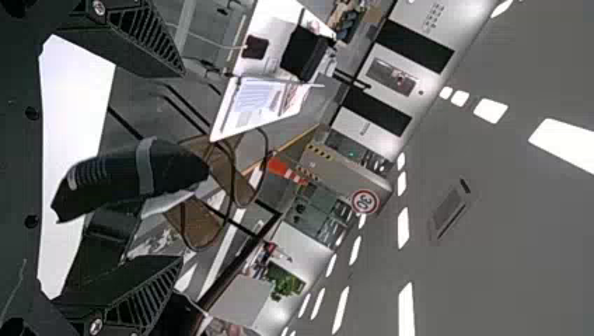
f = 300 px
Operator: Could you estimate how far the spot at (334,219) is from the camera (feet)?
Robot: 32.9 ft
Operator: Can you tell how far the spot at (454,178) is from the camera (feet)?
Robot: 15.0 ft
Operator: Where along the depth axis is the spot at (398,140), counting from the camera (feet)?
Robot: 29.7 ft
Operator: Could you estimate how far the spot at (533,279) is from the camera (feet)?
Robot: 7.1 ft
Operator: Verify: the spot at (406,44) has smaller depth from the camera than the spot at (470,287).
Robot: no
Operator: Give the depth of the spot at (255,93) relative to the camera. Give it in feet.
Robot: 4.0 ft
